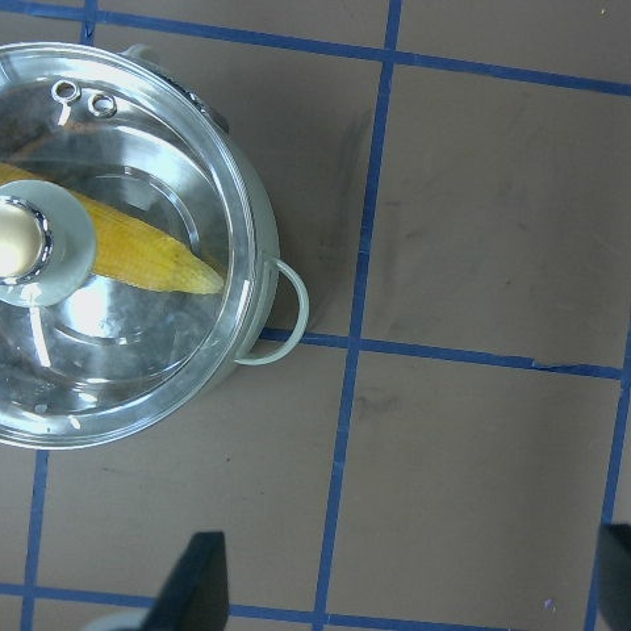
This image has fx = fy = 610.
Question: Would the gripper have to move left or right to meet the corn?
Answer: Left, judging by the image.

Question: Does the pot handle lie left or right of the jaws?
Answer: Left.

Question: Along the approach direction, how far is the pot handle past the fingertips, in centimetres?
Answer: 23.0cm more.

